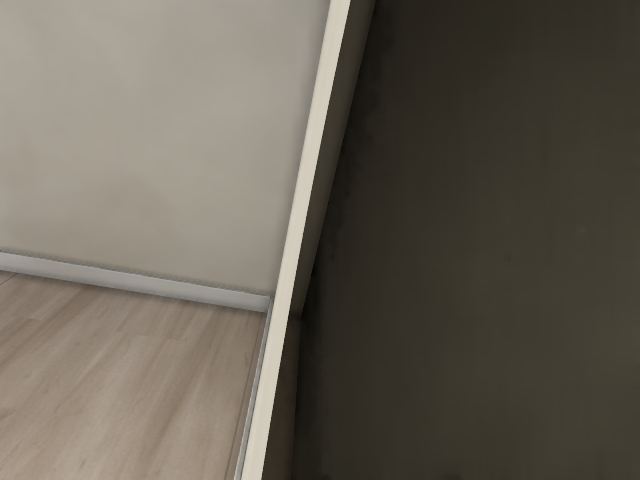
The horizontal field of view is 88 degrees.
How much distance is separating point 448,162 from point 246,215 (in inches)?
31.78

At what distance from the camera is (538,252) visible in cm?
13.5

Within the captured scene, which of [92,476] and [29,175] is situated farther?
[29,175]

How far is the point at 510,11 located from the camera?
0.619 ft

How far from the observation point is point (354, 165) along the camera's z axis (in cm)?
62.3

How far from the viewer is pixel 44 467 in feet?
2.011

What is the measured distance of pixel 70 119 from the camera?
85.7cm

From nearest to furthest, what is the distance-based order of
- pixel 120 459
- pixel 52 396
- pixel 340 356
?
pixel 340 356 → pixel 120 459 → pixel 52 396

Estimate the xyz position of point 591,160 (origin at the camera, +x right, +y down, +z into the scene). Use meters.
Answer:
(0.096, -0.028, 0.118)

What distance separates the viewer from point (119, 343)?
89.0 cm

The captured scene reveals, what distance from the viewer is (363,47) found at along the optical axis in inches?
31.22

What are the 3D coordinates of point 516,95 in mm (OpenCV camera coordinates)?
(99, -73, 169)

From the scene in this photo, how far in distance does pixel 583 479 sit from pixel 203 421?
80.8 cm

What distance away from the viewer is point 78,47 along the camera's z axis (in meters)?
0.787

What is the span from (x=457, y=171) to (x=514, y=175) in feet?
0.194

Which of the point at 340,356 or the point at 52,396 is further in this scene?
the point at 52,396

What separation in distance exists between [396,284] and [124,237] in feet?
3.192

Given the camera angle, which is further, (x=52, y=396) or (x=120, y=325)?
(x=120, y=325)

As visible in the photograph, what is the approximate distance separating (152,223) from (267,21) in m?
0.628

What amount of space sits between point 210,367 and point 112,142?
2.131 ft

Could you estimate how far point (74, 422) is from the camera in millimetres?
692

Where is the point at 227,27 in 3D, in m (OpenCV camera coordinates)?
(-0.214, -0.492, 0.772)

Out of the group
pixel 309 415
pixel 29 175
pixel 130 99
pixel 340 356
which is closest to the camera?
pixel 340 356
